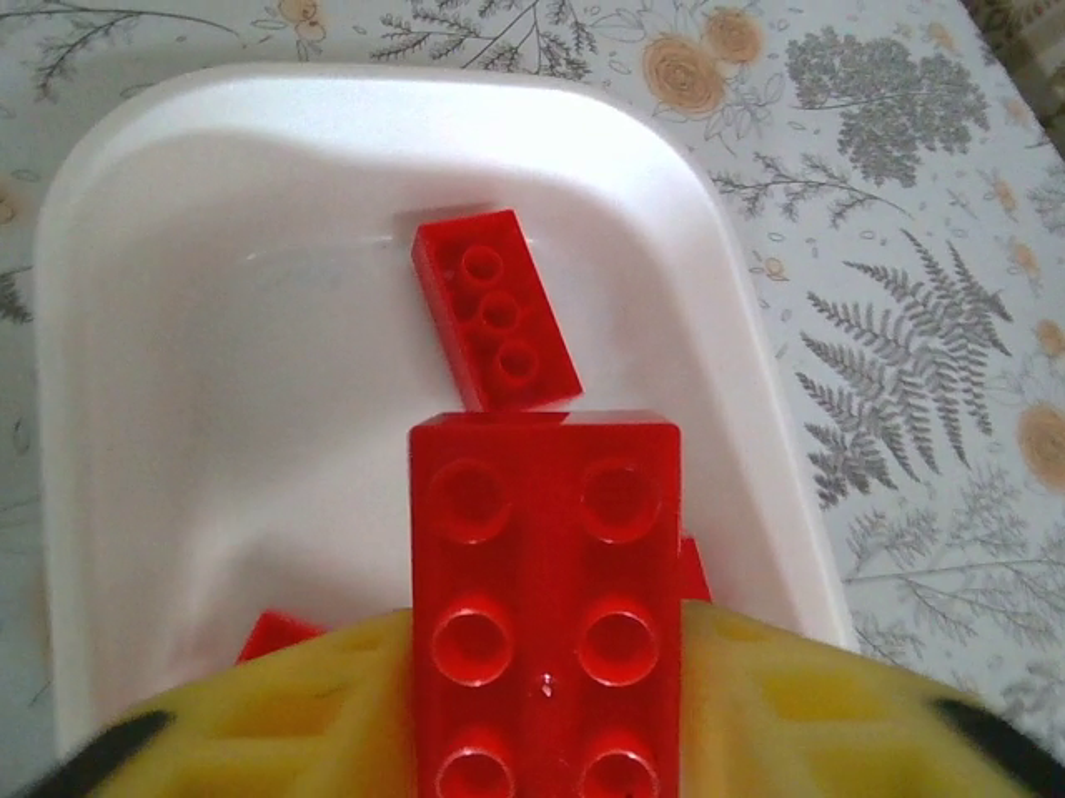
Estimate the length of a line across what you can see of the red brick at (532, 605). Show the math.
Physical size ≈ 3.0 cm
Endpoints: (415, 605), (679, 605)
Apparent size = 679 - 415 = 264 px
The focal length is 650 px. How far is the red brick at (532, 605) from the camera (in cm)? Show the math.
Depth = focal length × physical size / apparent size = 650 × 3.0 / 264 = 7.4 cm
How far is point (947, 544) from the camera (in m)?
0.26
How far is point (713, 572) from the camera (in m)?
0.20
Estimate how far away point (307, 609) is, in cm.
17.8
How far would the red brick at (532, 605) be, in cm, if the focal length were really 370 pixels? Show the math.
Depth = focal length × physical size / apparent size = 370 × 3.0 / 264 = 4.2 cm
